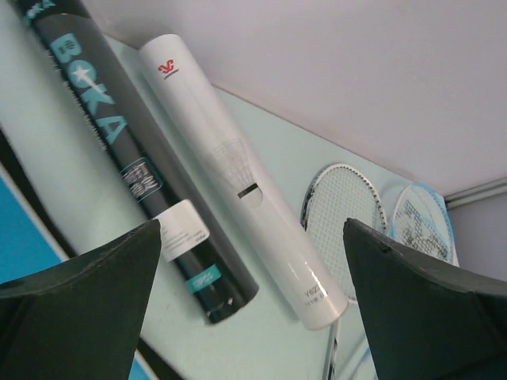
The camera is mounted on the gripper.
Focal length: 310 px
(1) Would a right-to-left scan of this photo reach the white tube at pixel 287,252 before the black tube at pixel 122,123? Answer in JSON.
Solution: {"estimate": "yes"}
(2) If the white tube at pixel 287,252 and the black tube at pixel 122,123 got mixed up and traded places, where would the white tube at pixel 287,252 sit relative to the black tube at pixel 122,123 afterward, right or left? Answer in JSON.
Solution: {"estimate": "left"}
